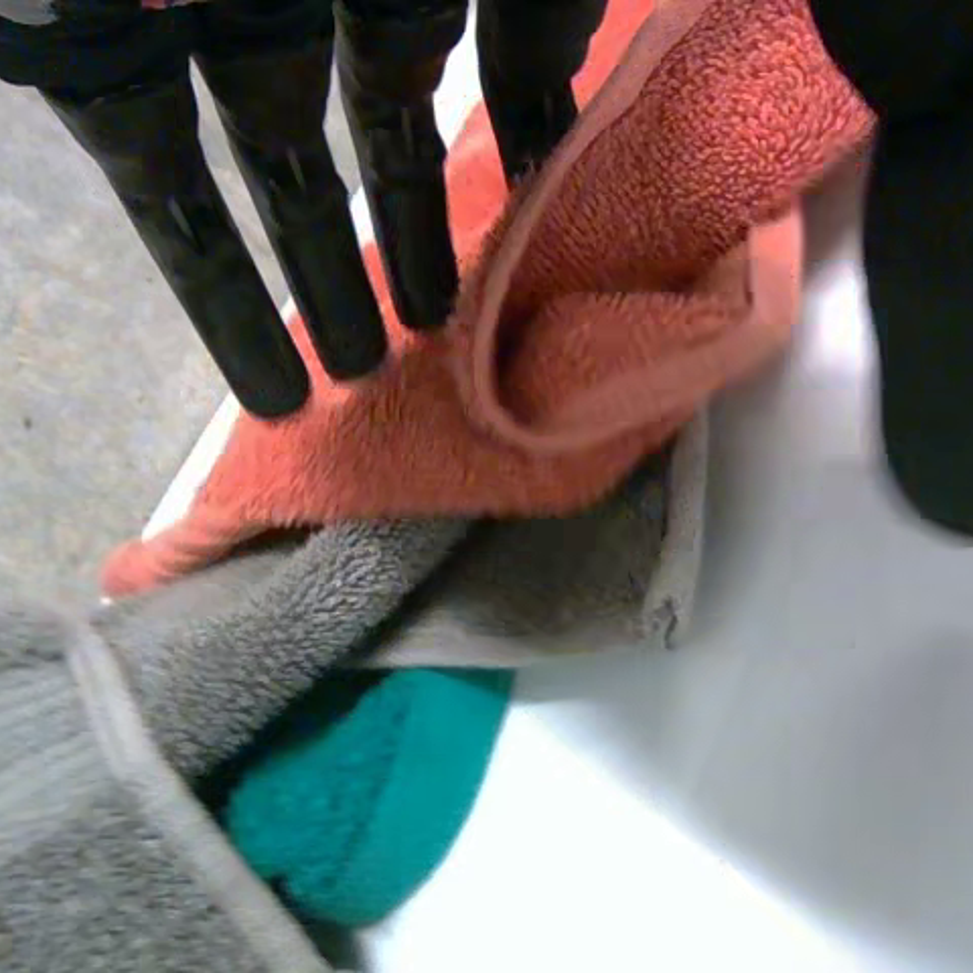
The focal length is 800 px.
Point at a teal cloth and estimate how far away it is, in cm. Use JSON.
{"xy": [371, 793], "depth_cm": 15.3}
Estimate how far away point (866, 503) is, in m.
0.133
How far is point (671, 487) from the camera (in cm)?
15.4
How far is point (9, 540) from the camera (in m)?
0.530
